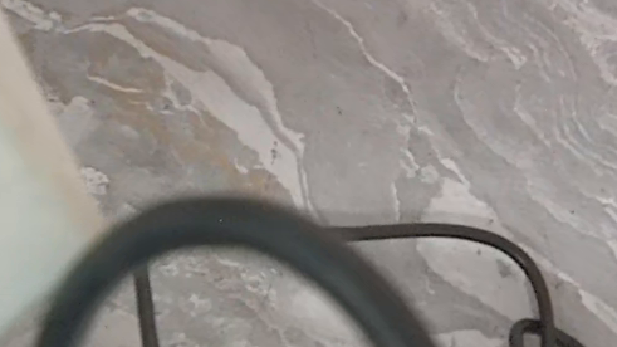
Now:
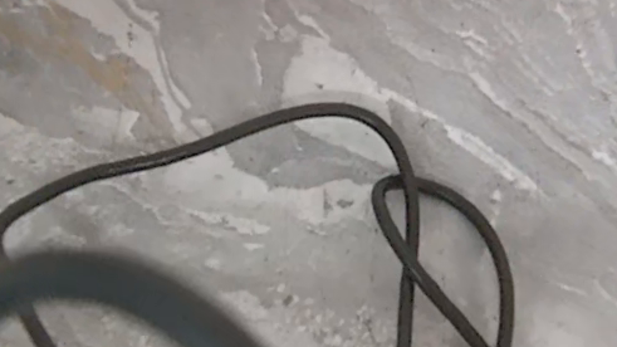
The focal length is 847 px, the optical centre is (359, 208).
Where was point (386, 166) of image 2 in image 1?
[522, 312]
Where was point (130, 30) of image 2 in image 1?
[276, 149]
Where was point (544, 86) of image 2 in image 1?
out of view
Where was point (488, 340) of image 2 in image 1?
out of view
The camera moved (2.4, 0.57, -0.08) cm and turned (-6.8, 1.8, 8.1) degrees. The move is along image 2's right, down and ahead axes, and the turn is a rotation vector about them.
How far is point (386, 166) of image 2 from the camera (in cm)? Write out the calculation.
Match in image 1: (522, 312)
Lens distortion: small, but non-square pixels can throw off triangulation
Depth: about 18.4 cm
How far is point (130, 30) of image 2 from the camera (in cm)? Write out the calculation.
Match in image 1: (276, 149)
Lens distortion: small, but non-square pixels can throw off triangulation
Depth: about 19.4 cm
